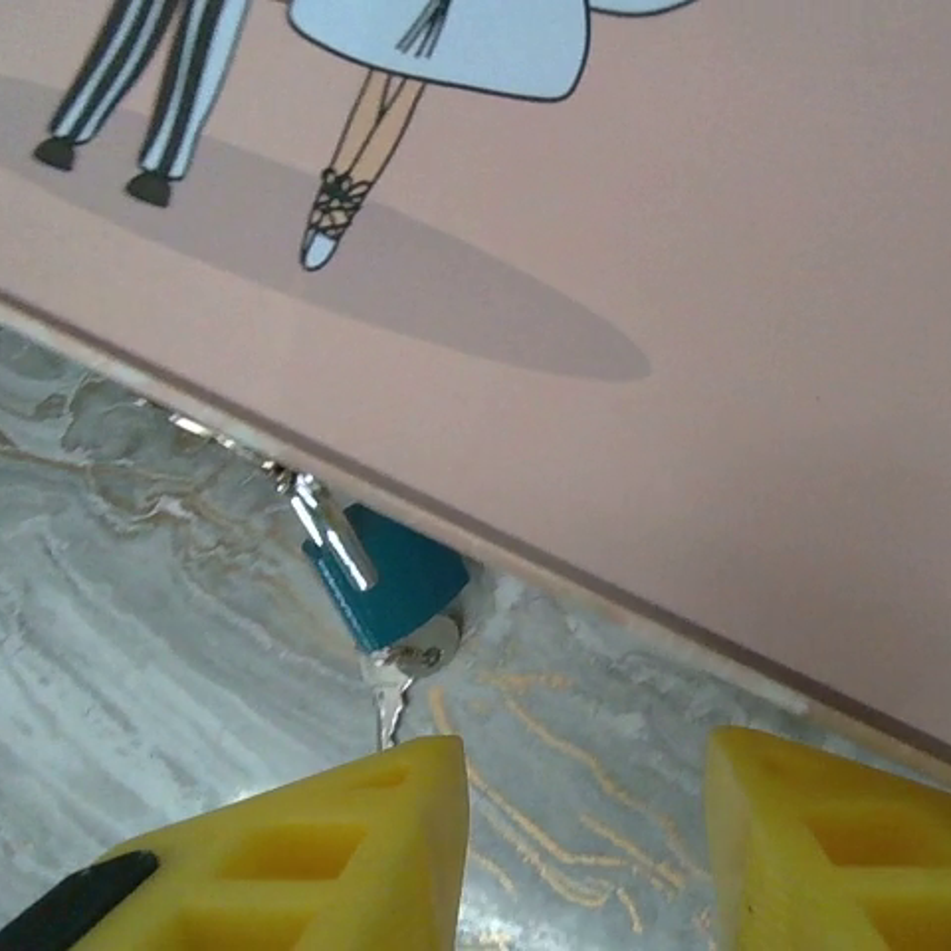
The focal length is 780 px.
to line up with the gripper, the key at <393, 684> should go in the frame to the right.
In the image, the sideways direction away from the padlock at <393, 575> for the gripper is right.
